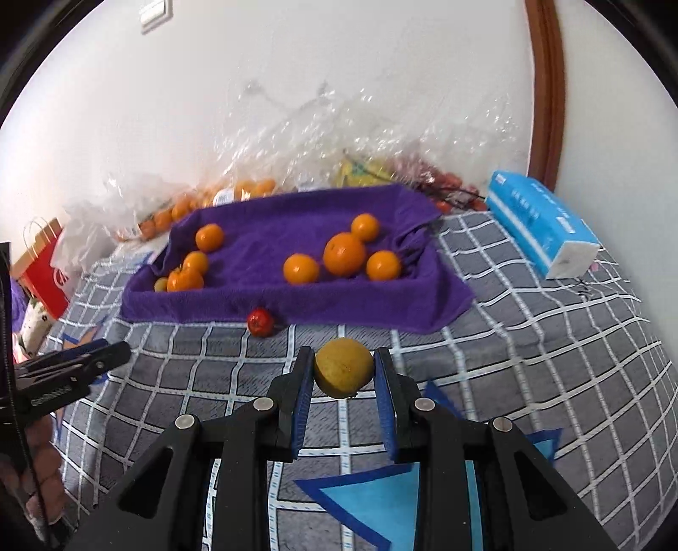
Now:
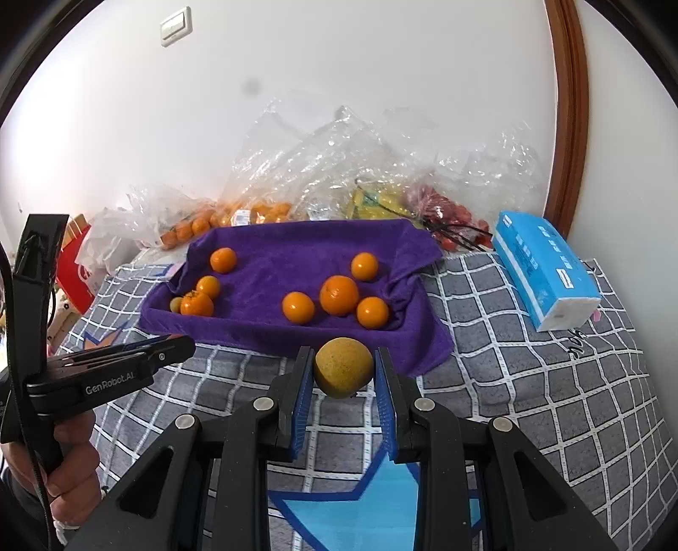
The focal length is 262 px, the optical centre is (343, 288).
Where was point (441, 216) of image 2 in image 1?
[432, 181]
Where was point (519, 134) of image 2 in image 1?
[501, 104]
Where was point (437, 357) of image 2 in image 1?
[459, 306]
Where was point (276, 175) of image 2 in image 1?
[260, 152]
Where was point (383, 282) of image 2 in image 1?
[387, 240]
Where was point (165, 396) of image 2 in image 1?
[156, 388]
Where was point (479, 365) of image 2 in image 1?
[501, 311]
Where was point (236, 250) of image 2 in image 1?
[222, 226]
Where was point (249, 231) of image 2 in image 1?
[234, 208]
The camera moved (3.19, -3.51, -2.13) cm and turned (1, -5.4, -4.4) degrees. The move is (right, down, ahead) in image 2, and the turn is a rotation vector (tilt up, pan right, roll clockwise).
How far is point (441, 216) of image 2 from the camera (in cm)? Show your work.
Same point in image 1: (432, 181)
Lens distortion: too large to triangulate
Depth by eye ~ 36.3 cm
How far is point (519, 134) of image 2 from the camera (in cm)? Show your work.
Same point in image 1: (501, 104)
Lens distortion: too large to triangulate
Depth by eye ~ 30.5 cm
